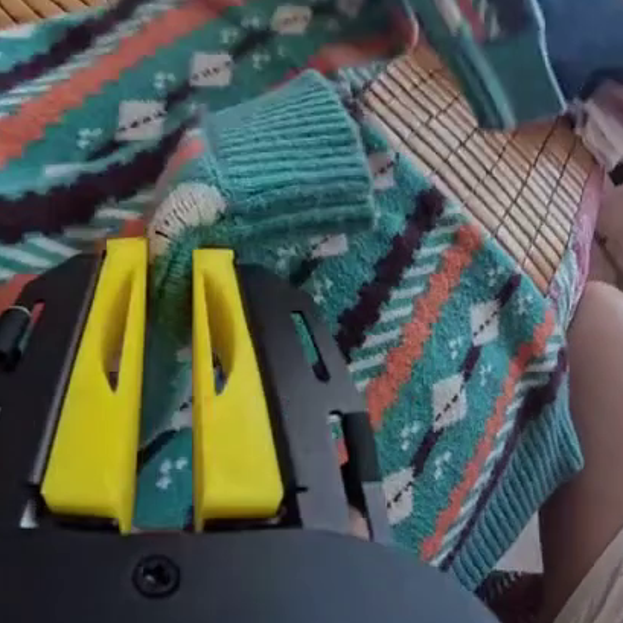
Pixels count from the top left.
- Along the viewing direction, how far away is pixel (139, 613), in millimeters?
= 44
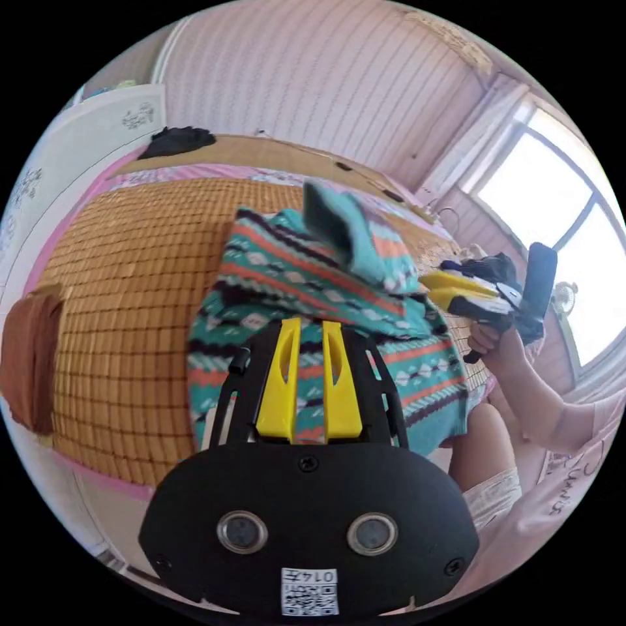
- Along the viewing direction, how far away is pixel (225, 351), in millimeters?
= 213
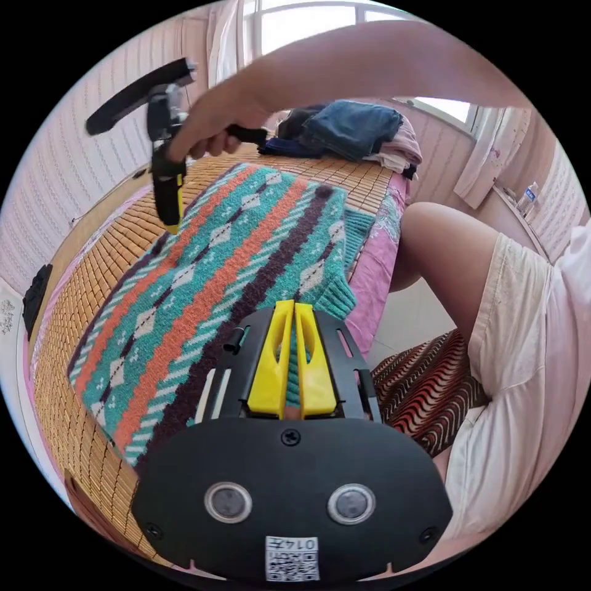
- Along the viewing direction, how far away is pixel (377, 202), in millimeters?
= 366
